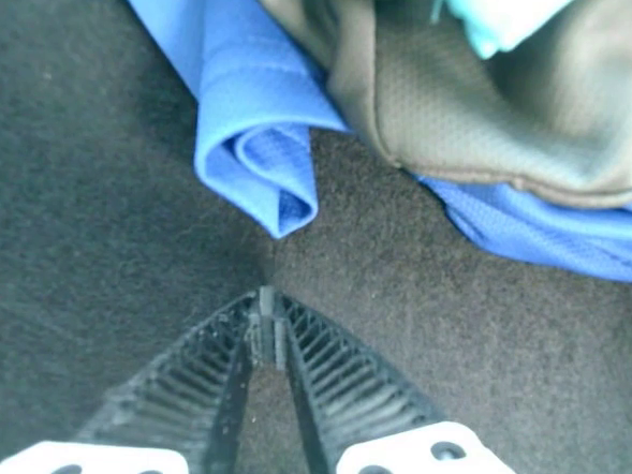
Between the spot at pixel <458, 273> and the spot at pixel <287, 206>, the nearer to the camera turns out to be the spot at pixel <287, 206>.
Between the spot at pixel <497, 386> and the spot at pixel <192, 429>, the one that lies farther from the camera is the spot at pixel <497, 386>.
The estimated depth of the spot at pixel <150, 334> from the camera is 153 millimeters.
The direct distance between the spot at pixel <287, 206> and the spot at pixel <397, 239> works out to 42 millimeters.
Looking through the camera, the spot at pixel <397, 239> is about 165 millimeters away.
